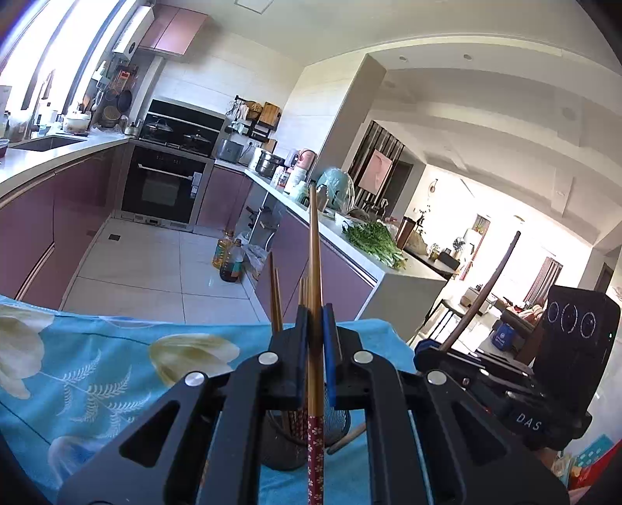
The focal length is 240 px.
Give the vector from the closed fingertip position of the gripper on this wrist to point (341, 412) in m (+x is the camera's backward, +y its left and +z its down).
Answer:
(-0.074, -0.029, 0.132)

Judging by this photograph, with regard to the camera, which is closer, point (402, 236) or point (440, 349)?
point (440, 349)

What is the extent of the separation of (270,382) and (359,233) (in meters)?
0.958

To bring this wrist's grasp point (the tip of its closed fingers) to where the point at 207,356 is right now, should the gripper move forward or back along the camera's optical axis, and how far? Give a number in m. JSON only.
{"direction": "forward", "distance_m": 0.159}

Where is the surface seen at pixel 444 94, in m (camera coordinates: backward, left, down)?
(-1.771, -1.324, -1.585)

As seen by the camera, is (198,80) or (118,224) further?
(198,80)

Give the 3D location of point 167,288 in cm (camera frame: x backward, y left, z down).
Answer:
(-138.3, 98.3, 25.5)

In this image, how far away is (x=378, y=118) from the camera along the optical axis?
3.073 meters

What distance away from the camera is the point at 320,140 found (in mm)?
1827

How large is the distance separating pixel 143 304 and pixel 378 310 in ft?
4.271

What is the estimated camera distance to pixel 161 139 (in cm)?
177.8

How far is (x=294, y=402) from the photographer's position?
0.220 ft

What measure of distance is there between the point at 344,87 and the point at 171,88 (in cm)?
185.7

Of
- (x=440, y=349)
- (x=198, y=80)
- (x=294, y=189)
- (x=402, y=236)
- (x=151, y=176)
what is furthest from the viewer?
(x=198, y=80)

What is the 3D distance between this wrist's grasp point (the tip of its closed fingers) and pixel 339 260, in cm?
86.5

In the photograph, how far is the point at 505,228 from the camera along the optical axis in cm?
433.9

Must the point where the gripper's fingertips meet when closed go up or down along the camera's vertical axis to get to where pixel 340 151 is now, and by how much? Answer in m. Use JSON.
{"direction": "up", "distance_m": 0.866}

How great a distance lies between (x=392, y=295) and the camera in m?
0.881

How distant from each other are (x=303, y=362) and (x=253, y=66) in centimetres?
308.9

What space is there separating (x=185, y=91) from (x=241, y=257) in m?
2.000

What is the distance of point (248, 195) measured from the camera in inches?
81.77

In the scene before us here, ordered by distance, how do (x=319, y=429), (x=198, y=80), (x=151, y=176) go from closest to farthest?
(x=319, y=429) < (x=151, y=176) < (x=198, y=80)

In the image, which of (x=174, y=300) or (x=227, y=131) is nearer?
(x=174, y=300)

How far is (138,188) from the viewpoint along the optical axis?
5.731 feet

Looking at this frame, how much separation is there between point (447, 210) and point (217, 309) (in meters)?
5.310

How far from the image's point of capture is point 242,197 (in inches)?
86.76

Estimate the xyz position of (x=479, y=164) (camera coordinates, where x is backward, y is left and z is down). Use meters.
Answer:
(-3.054, -2.721, -1.420)
